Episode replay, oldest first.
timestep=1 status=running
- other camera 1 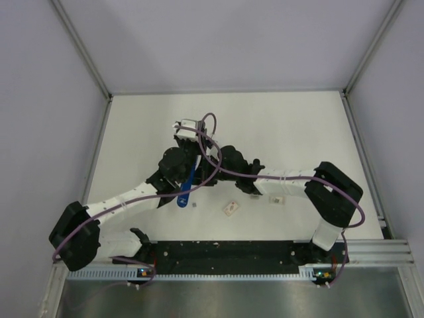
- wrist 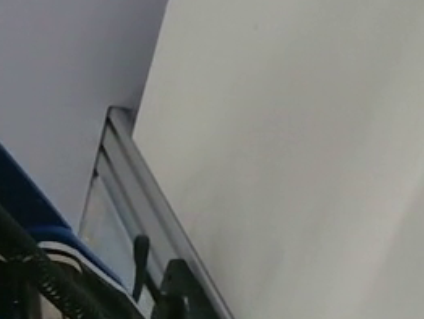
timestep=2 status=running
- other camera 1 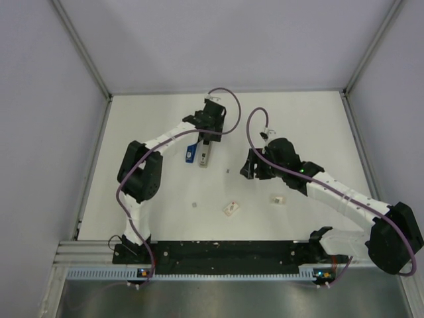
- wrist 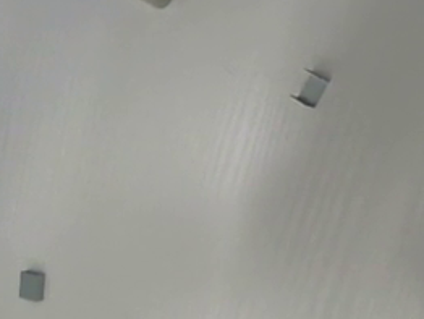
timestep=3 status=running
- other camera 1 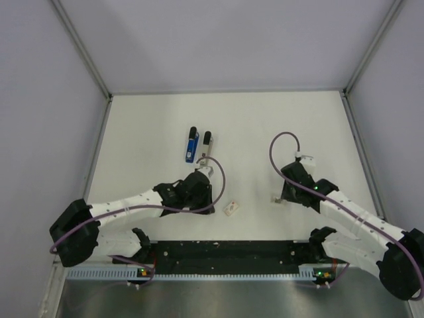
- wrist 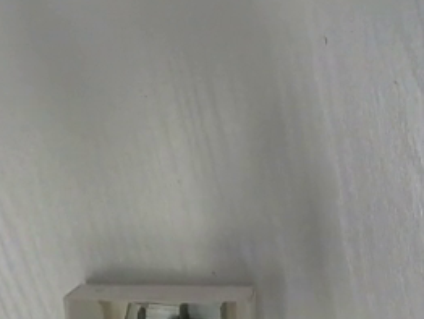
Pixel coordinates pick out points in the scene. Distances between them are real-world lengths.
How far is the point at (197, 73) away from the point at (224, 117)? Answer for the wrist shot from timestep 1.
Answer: roughly 53 mm
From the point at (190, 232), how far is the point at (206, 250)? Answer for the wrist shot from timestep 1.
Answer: 30 mm or so.
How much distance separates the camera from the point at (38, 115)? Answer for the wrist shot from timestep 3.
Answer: 191 mm from the camera.
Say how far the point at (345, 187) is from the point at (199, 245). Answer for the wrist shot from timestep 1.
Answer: My estimate is 164 mm.
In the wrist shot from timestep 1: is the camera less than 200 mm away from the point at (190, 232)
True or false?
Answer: False
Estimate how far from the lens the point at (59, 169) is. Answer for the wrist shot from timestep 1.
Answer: Approximately 663 mm.
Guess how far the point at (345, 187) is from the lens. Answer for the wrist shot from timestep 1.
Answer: I'd say 321 mm.
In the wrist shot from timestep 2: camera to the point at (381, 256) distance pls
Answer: I'd say 249 mm.
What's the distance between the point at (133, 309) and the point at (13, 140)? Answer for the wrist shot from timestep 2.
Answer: The distance is about 121 mm.
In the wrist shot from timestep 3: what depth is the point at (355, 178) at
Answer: Estimated at 177 mm.
